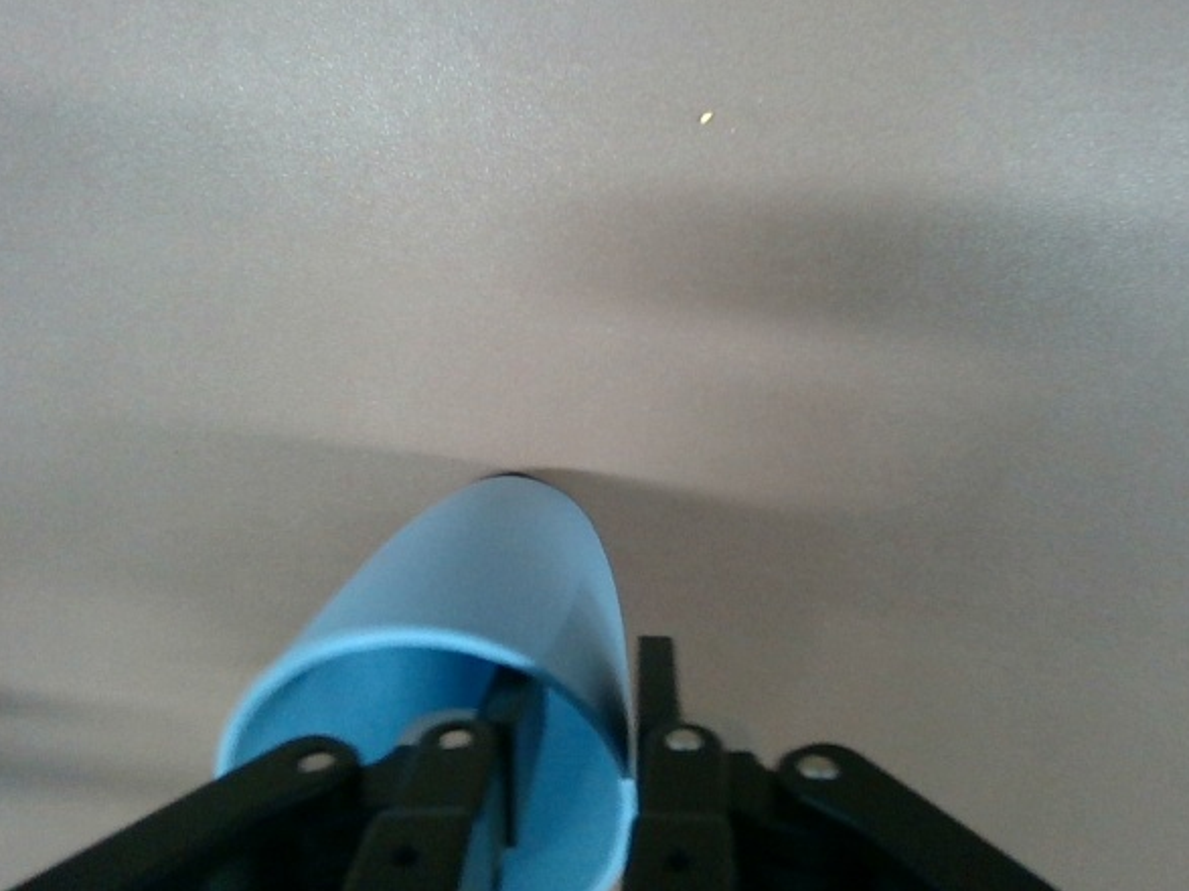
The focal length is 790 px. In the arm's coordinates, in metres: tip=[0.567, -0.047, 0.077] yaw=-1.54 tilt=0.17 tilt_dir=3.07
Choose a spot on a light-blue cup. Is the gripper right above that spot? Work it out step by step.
Light-blue cup: at (481, 602)
Where the gripper would land: (601, 612)
Error right in the image ~ -0.019 m
Error up in the image ~ 0.030 m
Image right, in the arm's axes = (cos(yaw), sin(yaw)) = (cos(-1.54), sin(-1.54)) = (0.031, -1.000)
Image up, in the arm's axes = (-sin(yaw), cos(yaw)) = (1.000, 0.031)
Move = error right * image right + error up * image up = -0.019 * (0.031, -1.000) + 0.030 * (1.000, 0.031) = (0.029, 0.020) m
Target = tip + move = (0.567, -0.047) + (0.029, 0.020) = (0.596, -0.027) m
Distance to move = sqrt(0.029**2 + 0.020**2) = 0.035 m
Lined up (within 0.02 m)? 0.035 >= 0.02, so no
